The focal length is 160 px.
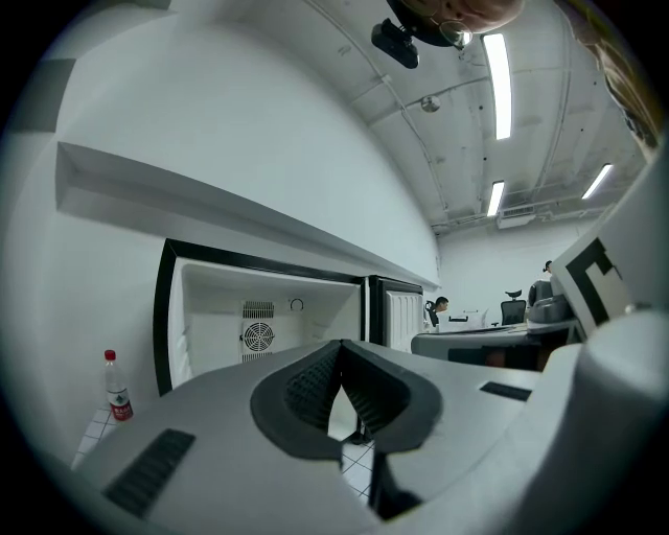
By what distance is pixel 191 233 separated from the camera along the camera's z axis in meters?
0.405

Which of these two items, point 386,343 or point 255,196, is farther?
point 255,196

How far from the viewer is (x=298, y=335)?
1.567 feet

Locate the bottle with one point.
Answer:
(116, 389)

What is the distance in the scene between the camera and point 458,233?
377.2 centimetres

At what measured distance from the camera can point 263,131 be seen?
48.9 cm

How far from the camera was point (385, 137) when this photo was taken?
1607mm

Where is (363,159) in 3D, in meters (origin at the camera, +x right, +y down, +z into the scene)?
(0.220, -0.879, 1.139)

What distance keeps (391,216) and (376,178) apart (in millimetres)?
376

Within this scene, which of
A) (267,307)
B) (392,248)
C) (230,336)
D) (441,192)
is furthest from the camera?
(441,192)

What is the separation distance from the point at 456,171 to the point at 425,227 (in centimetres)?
118.7

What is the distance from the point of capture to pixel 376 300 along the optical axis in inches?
14.47

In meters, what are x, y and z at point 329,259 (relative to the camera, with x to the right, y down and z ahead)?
(-0.038, -0.038, 0.897)

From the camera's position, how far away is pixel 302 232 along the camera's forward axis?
0.699 metres

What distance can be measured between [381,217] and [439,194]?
2.144 metres

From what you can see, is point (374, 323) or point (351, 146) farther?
point (351, 146)

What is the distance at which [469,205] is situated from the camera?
2.864 metres

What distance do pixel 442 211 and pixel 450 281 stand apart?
6.276 ft
